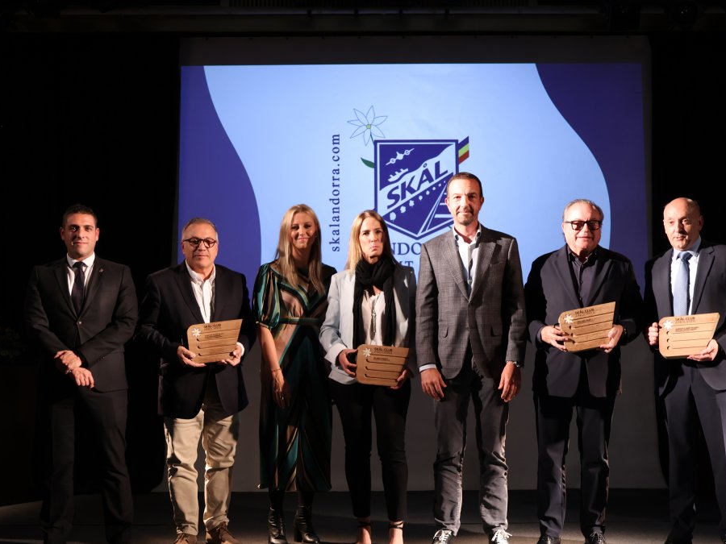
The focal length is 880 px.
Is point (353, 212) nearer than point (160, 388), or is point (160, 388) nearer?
point (160, 388)

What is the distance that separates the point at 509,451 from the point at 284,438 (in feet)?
7.94

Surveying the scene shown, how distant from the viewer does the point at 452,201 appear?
401cm

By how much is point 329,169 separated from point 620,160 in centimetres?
207

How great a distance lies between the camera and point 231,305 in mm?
4228

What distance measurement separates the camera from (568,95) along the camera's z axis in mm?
6202

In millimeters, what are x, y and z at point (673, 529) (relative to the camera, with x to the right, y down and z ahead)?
(1440, 1196, 4025)

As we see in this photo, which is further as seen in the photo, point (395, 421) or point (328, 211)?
point (328, 211)

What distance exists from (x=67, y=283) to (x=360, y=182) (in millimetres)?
2446

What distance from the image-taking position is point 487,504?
13.0ft

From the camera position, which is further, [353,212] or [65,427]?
[353,212]

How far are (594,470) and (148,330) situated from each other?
216cm

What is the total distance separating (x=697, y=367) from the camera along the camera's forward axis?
3.96m

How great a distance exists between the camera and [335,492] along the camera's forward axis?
606cm

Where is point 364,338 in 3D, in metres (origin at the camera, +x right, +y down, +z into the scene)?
(0.01, 0.30, 4.00)

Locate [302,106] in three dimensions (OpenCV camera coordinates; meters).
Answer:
(-0.42, -1.17, 6.24)

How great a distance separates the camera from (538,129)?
6154mm

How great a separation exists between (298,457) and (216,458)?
0.38 meters

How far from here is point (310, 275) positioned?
13.9 feet

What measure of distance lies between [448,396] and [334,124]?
2.83 m

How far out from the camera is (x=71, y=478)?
419cm
